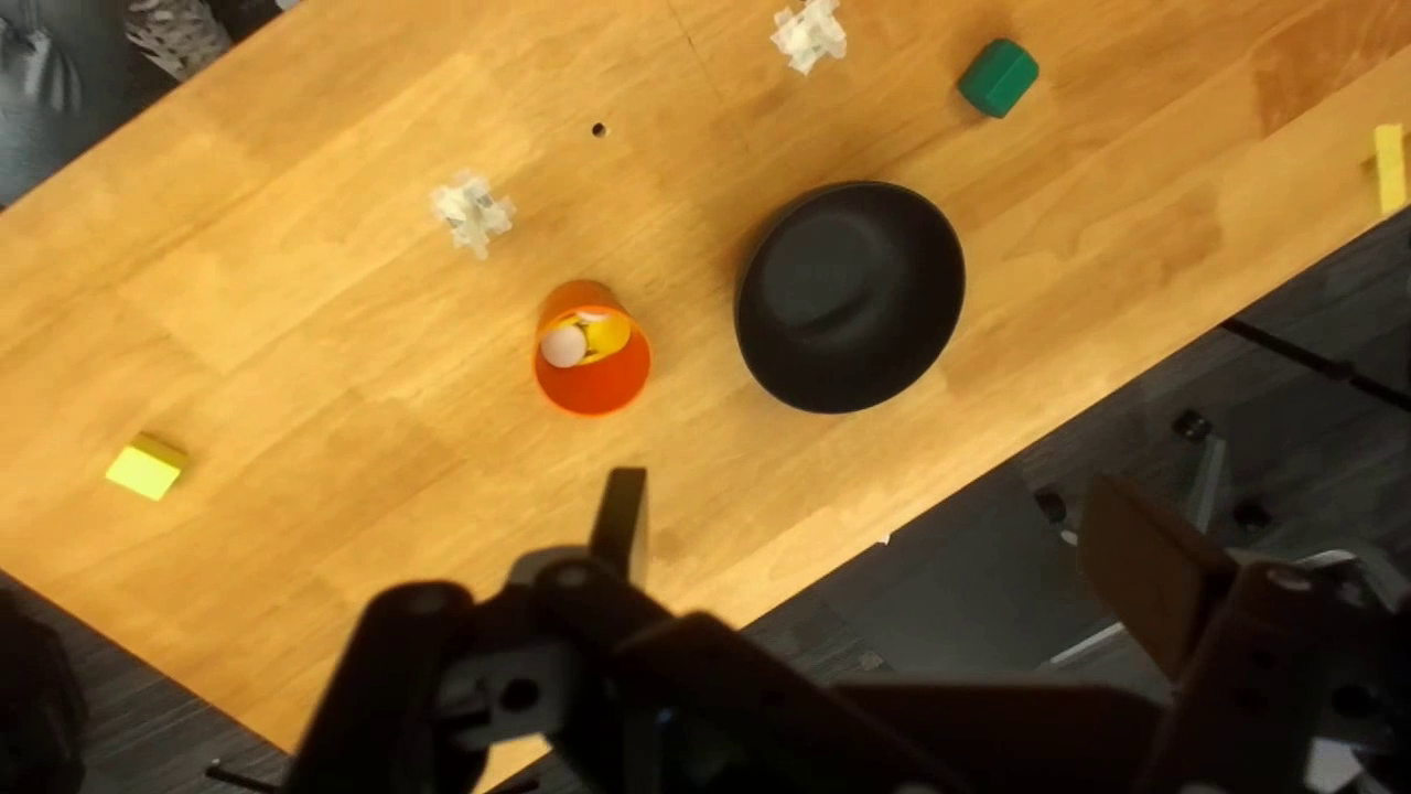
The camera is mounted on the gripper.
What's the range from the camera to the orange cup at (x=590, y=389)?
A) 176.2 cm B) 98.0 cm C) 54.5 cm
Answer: C) 54.5 cm
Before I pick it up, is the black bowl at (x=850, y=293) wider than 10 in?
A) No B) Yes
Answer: A) No
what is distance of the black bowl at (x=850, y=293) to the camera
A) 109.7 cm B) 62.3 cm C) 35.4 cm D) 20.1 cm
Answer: B) 62.3 cm
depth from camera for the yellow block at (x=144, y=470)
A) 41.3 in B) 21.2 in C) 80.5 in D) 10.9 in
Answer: B) 21.2 in
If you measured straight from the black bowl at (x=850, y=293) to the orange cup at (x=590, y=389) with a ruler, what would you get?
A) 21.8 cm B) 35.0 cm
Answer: A) 21.8 cm
